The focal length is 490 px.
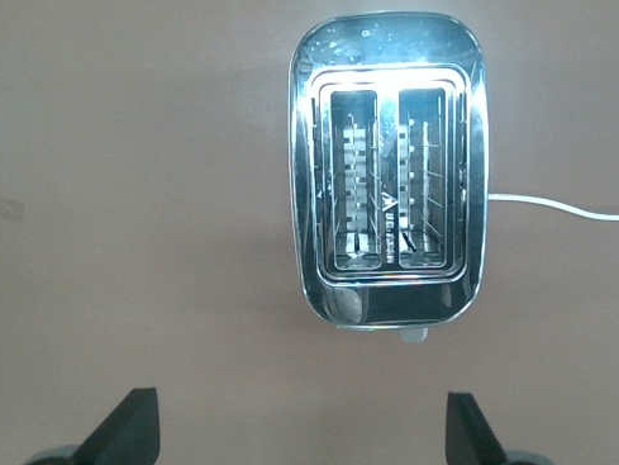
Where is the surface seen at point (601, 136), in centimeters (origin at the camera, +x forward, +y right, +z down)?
(53.4, 33.3, -11.0)

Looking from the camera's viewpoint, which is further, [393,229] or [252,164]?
[252,164]

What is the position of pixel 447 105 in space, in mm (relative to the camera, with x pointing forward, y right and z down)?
(373, 107, -98)

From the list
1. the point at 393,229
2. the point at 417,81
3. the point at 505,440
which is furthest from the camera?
the point at 505,440

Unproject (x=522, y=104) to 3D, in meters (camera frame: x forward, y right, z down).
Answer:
(0.534, 0.240, -0.144)

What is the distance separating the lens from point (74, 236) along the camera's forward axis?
0.60 meters

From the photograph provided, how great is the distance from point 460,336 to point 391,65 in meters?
0.36

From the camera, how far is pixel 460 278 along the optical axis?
397mm

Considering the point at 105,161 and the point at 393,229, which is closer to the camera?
the point at 393,229

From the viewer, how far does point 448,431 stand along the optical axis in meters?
0.14

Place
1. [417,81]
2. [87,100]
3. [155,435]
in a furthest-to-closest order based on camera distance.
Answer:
[87,100] → [417,81] → [155,435]

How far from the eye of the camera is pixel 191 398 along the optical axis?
62.5 centimetres

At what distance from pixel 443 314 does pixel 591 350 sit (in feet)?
1.00

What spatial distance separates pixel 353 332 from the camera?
1.956ft

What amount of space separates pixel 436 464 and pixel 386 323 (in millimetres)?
324

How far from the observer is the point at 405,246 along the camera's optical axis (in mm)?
447

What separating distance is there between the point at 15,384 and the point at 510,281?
0.63m

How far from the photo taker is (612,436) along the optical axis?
1.956ft

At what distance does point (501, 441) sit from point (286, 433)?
0.27 m

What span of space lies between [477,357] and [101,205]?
0.49 m

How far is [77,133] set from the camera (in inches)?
22.65

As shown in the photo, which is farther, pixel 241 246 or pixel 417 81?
pixel 241 246

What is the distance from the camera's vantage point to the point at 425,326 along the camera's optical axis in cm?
40.3
